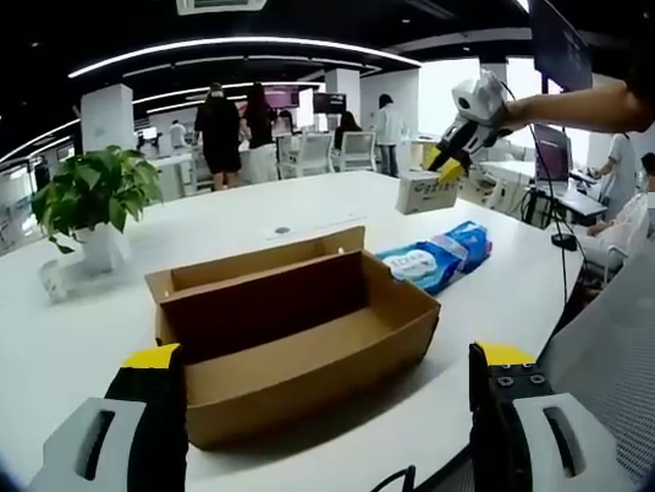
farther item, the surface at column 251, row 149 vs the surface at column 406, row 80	The surface at column 406, row 80.
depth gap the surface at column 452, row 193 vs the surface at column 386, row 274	7.9 cm.
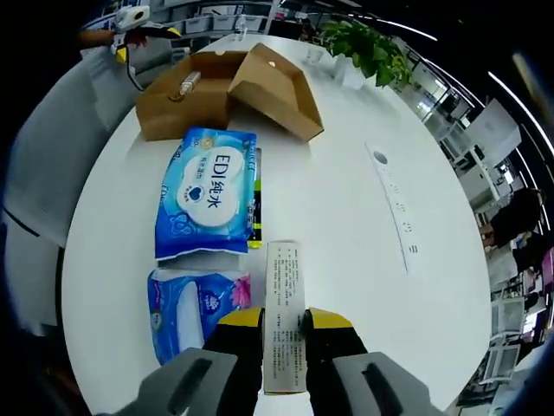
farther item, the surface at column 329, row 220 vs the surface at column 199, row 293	The surface at column 329, row 220.
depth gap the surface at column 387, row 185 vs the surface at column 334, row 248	8.7 cm.
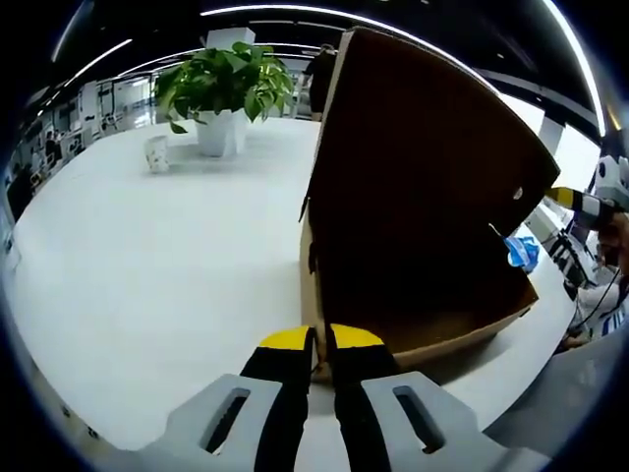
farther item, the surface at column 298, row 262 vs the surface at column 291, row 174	The surface at column 291, row 174.
